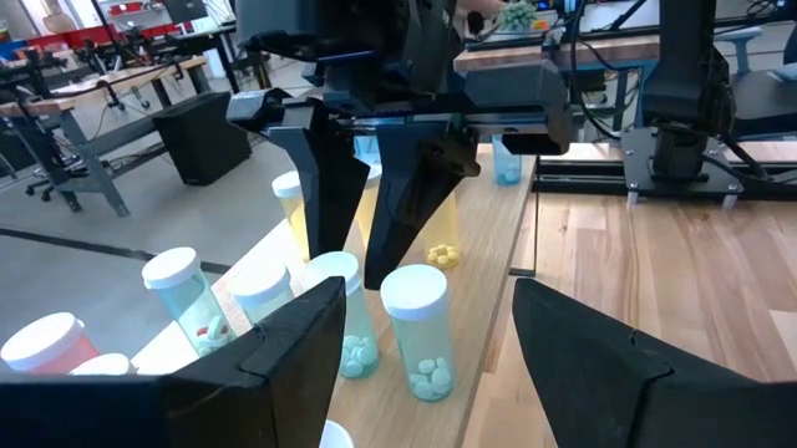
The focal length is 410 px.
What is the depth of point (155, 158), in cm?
373.1
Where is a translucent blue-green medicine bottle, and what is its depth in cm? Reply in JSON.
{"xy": [414, 291], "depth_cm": 15.5}
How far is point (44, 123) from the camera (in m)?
2.937
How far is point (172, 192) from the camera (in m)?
3.001
